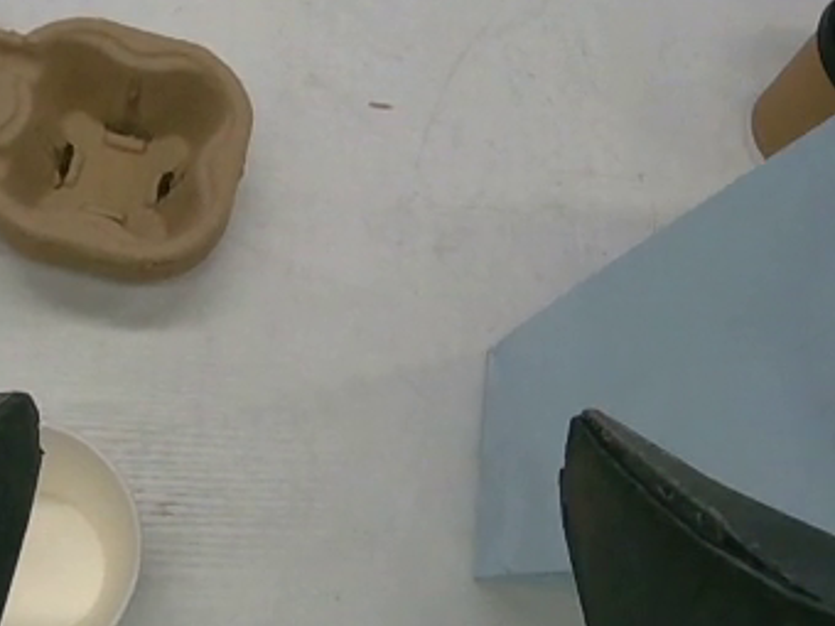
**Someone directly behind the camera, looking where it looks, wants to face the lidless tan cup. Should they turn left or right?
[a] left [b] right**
a

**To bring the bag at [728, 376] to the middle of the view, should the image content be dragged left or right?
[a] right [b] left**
b

